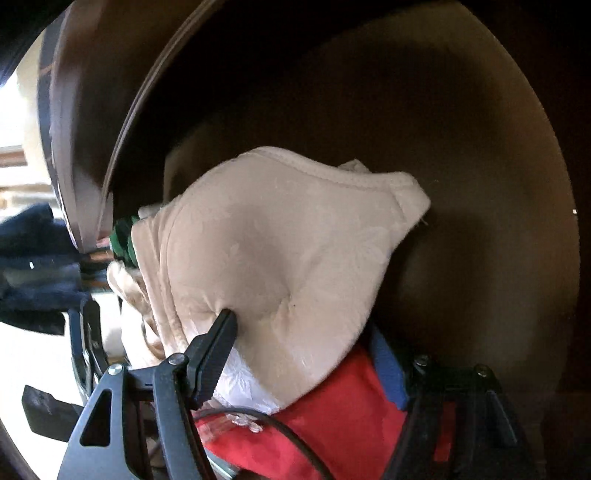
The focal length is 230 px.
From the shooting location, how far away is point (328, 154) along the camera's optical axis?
12.5cm

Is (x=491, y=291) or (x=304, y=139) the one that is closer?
(x=491, y=291)

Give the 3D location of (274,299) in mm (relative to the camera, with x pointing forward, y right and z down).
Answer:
(109, -11, 22)

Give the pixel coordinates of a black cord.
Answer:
(281, 428)

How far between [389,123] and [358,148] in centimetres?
2.3

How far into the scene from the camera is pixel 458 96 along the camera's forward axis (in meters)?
0.073

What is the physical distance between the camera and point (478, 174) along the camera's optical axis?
0.252 feet

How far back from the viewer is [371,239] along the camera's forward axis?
0.092m

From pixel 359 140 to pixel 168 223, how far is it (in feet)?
0.381

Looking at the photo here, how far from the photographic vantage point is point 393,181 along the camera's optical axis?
0.087 metres

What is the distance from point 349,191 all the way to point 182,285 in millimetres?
96

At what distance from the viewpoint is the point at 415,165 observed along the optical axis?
3.78 inches

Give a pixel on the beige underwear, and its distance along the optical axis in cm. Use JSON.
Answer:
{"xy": [281, 251], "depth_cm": 10.6}

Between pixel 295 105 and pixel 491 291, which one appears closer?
pixel 491 291

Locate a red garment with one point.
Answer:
(332, 425)

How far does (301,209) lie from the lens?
101 mm

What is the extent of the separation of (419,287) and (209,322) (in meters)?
0.109

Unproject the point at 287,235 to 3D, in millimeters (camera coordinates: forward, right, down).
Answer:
(104, -5, -8)

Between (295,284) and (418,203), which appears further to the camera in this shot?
(295,284)

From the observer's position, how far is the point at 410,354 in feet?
0.252
